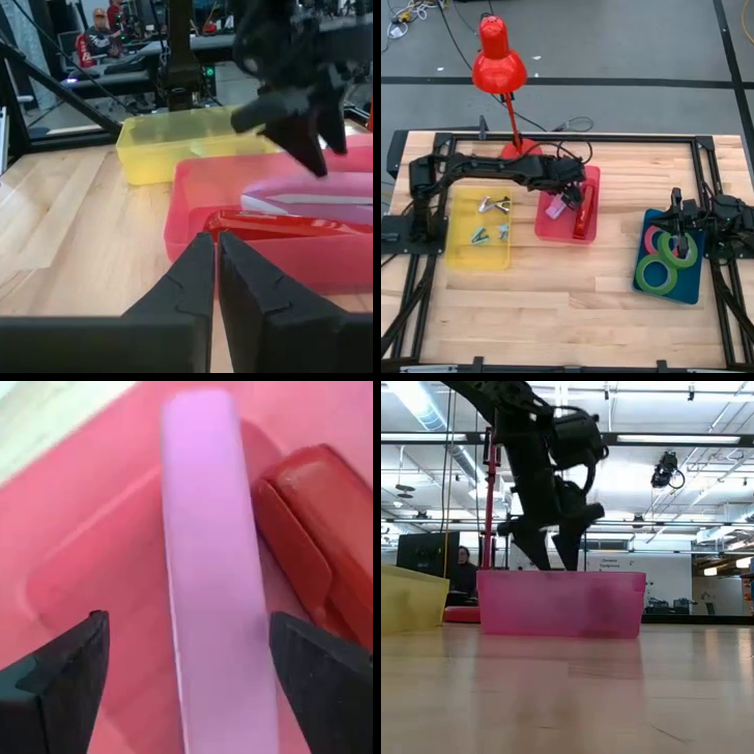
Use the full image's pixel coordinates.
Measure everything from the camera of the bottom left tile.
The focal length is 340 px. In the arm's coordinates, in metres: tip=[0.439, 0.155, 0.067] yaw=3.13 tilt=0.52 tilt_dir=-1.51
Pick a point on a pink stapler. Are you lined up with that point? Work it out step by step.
Pink stapler: pixel (206, 568)
Going straight down, the gripper lands at: (192, 629)
Error right in the picture ~ 0.006 m
Error up in the picture ~ 0.020 m
Picture right, in the arm's axes = (cos(yaw), sin(yaw)) = (cos(3.13), sin(3.13)) = (-1.000, 0.012)
Picture up, in the arm's axes = (-sin(yaw), cos(yaw)) = (-0.012, -1.000)
Move = error right * picture right + error up * picture up = 0.006 * (-1.000, 0.012) + 0.020 * (-0.012, -1.000) = (-0.006, -0.020) m
Goal = tip + move = (0.439, 0.155) + (-0.006, -0.020) = (0.433, 0.135) m
Length of the move = sqrt((-0.006)**2 + (-0.020)**2) = 0.021 m
Lined up (within 0.02 m)? 0.021 >= 0.02, so no
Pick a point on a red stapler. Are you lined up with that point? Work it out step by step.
Red stapler: pixel (356, 568)
Going straight down, the gripper lands at: (192, 629)
Error right in the picture ~ 0.063 m
Error up in the picture ~ 0.023 m
Picture right, in the arm's axes = (cos(yaw), sin(yaw)) = (cos(3.13), sin(3.13)) = (-1.000, 0.012)
Picture up, in the arm's axes = (-sin(yaw), cos(yaw)) = (-0.012, -1.000)
Move = error right * picture right + error up * picture up = 0.063 * (-1.000, 0.012) + 0.023 * (-0.012, -1.000) = (-0.063, -0.022) m
Goal = tip + move = (0.439, 0.155) + (-0.063, -0.022) = (0.376, 0.133) m
Length of the move = sqrt((-0.063)**2 + (-0.022)**2) = 0.067 m
Lined up (within 0.02 m)? 0.067 >= 0.02, so no
